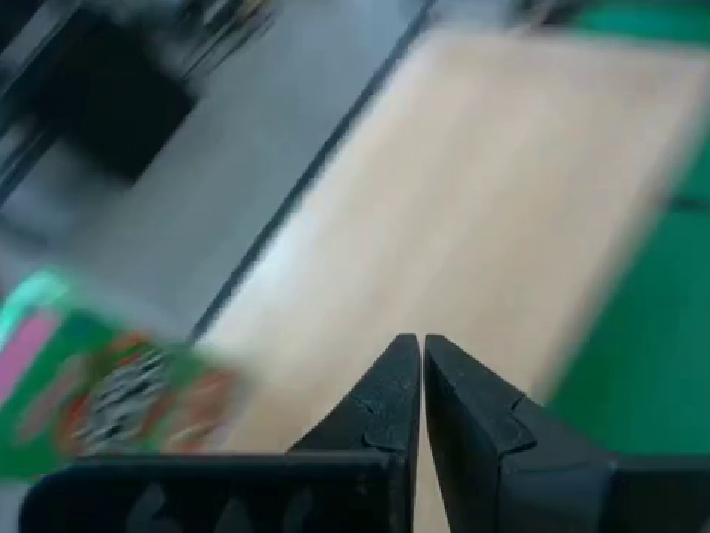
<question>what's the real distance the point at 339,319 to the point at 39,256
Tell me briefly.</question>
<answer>282 centimetres or so.</answer>
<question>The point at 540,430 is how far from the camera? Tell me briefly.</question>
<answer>Close to 6 centimetres.</answer>
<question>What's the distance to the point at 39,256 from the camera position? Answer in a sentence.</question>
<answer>The depth is 257 centimetres.</answer>
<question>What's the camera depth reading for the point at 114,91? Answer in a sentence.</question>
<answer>It's 223 centimetres away.</answer>
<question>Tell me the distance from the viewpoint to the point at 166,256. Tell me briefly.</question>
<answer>205 centimetres from the camera.</answer>
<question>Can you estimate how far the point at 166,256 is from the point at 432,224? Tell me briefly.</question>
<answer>~196 centimetres</answer>
